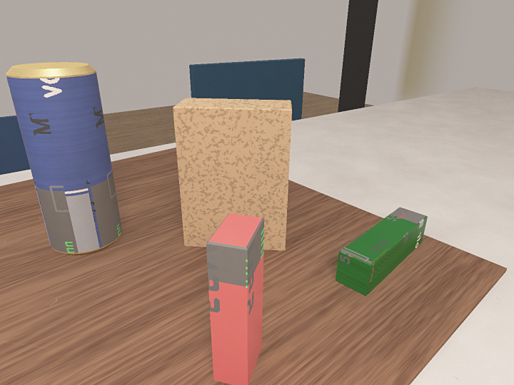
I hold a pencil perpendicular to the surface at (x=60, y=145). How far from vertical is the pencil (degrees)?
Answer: 90
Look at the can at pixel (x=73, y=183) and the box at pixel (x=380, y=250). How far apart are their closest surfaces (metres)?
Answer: 0.17
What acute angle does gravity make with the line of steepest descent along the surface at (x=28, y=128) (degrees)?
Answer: 0
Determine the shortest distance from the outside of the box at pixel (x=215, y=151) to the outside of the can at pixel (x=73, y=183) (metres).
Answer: 0.05
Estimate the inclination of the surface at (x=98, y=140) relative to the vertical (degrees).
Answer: 0
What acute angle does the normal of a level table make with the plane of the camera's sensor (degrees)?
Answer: 24
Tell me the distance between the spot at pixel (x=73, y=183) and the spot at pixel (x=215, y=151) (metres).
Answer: 0.10
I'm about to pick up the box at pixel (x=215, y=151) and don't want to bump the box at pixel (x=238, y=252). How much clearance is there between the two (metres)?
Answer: 0.09
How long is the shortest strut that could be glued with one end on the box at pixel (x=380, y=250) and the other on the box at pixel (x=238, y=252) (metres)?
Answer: 0.08
